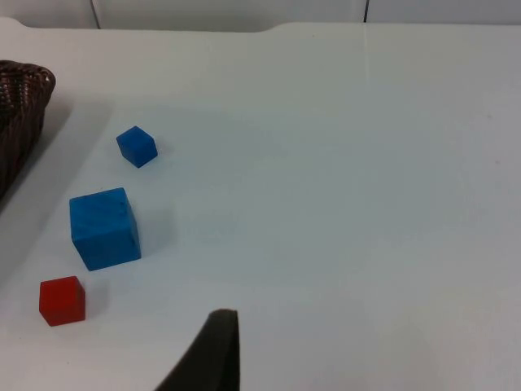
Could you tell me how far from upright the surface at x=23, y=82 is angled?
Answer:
74 degrees.
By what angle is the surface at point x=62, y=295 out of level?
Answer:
1 degree.
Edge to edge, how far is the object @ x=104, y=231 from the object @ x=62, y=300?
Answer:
2.2 cm.
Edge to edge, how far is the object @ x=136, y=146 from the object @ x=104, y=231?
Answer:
7.8 cm.
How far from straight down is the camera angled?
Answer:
42 degrees.
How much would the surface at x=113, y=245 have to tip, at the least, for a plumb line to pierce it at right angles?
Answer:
89 degrees.
